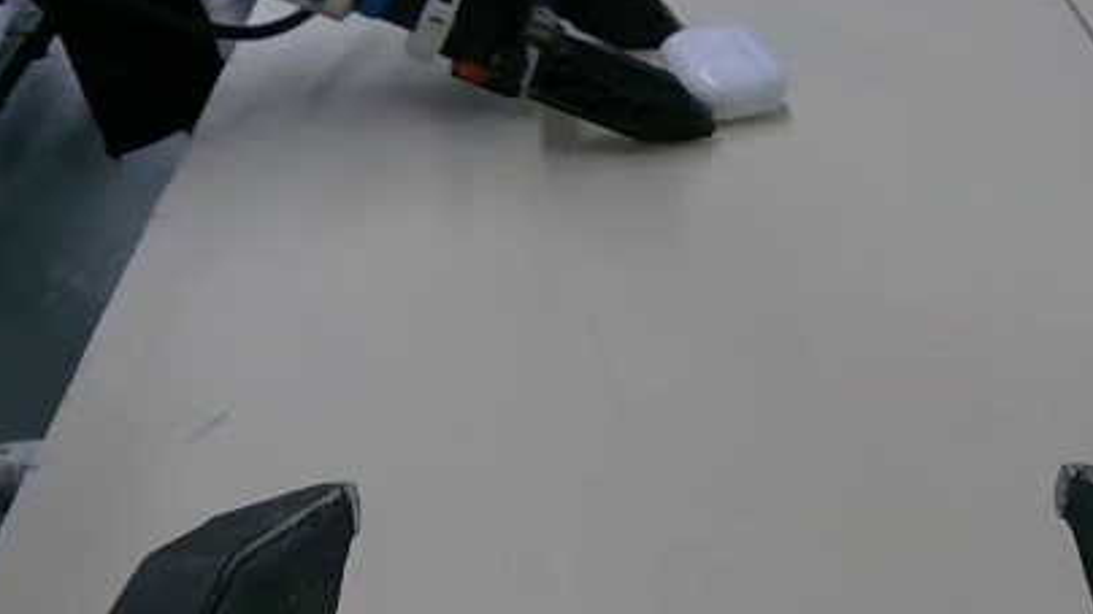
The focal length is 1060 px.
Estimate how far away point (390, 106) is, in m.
0.426
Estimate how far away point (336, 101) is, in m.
0.426
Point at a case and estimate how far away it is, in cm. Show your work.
Location: (729, 68)
Edge pixels: (688, 28), (768, 113)
Size in the image = sqrt((768 - 688)**2 + (113 - 28)**2) = 117 px
Physical size ~ 5.1 cm
Distance from the camera = focal length * physical size / size in the image = 1060 * 5.1 / 117 = 46.2 cm
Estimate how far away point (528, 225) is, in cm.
38.0
